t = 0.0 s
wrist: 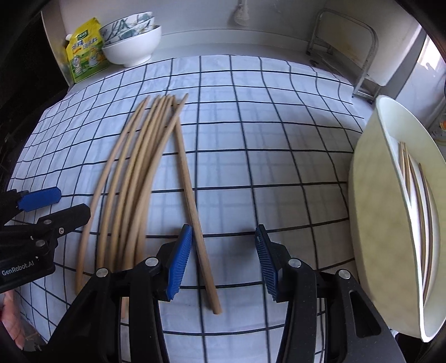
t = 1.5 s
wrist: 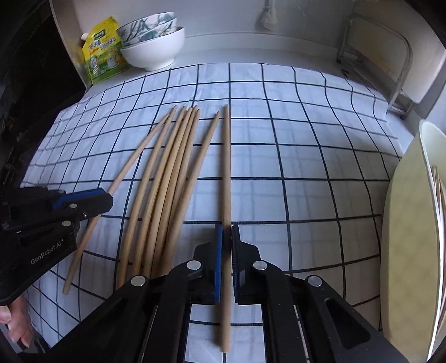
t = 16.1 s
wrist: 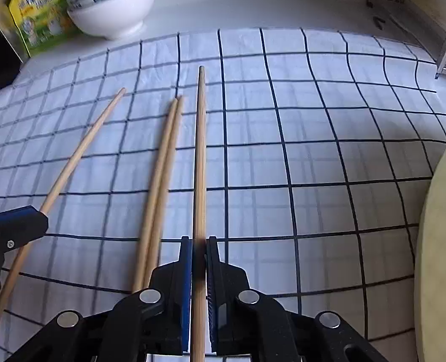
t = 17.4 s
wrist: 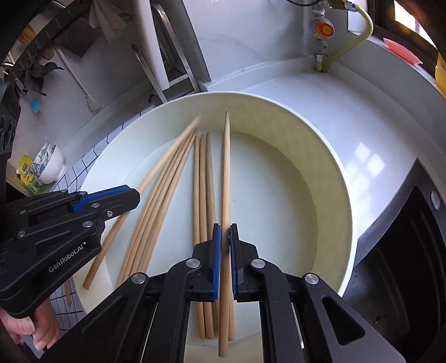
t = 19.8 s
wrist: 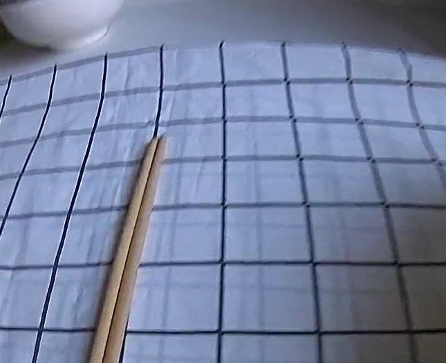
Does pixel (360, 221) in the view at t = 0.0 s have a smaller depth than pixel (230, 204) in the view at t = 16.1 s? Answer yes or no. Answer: yes
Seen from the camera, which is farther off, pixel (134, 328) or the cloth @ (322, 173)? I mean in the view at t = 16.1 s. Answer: the cloth @ (322, 173)
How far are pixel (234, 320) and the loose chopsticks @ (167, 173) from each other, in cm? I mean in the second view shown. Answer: 13.1 cm
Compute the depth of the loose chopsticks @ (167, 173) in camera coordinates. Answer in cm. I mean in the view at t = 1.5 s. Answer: 15.0 cm
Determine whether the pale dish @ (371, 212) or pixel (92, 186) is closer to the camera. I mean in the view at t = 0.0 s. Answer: the pale dish @ (371, 212)
